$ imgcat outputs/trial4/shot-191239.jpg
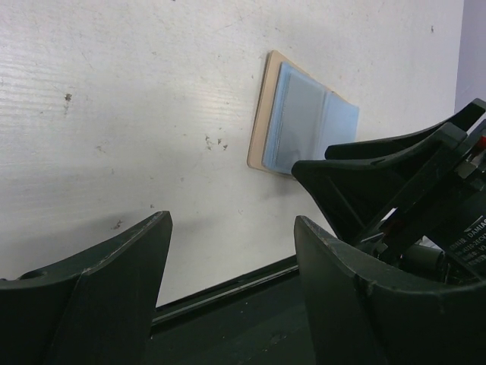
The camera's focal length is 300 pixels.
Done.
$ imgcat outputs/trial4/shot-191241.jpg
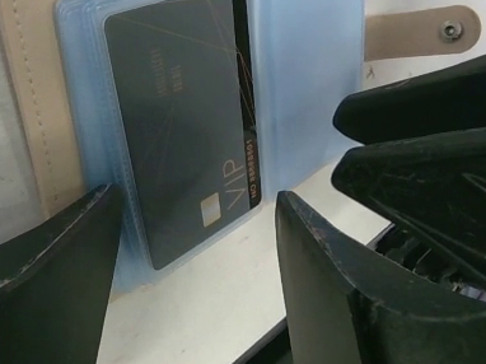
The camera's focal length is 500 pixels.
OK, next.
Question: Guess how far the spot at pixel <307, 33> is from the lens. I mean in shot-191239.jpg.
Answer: 29.2 cm.

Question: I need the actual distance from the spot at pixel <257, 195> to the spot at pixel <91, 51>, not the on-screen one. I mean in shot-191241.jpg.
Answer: 9.1 cm.

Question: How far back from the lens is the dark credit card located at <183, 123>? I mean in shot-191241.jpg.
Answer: 15.8 cm.

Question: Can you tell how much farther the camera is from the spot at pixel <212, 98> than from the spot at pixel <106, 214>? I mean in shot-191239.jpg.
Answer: 4.2 cm.

